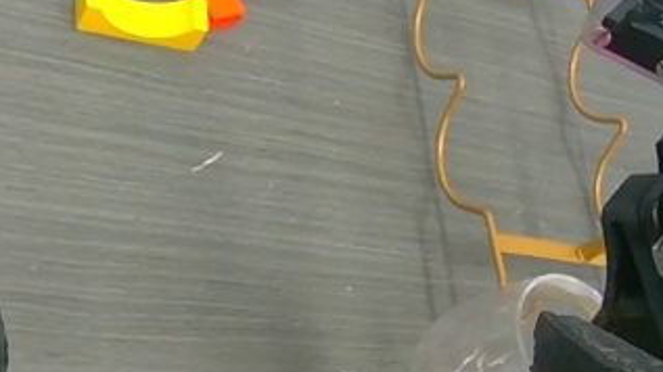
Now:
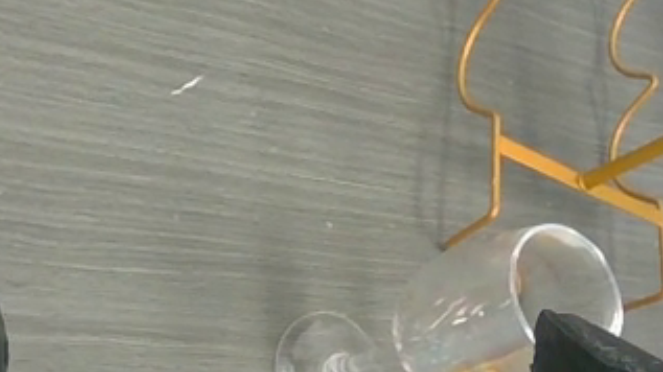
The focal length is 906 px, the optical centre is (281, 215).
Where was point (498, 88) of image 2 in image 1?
[503, 151]
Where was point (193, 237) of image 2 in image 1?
[217, 304]
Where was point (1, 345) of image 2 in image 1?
on the gripper
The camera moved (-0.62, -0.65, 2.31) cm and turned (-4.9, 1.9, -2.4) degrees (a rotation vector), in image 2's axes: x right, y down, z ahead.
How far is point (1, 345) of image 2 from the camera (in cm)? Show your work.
In image 1: it moves with the camera, so can't triangulate
Depth by eye ≈ 15.0 cm
